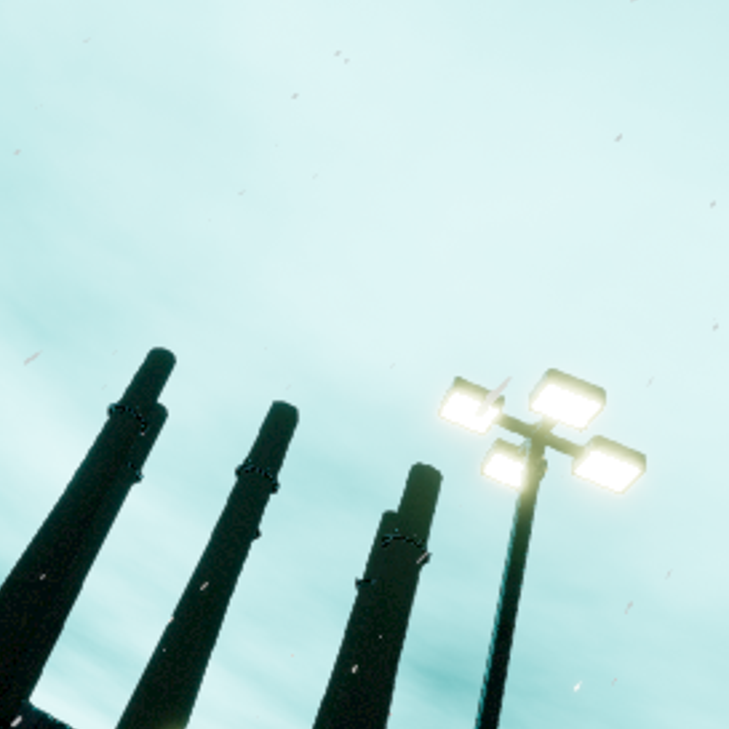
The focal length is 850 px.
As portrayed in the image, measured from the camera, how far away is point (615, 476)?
40.2 feet

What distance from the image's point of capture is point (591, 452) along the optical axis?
12001mm

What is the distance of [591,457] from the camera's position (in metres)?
12.1

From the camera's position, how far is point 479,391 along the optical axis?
11921 millimetres
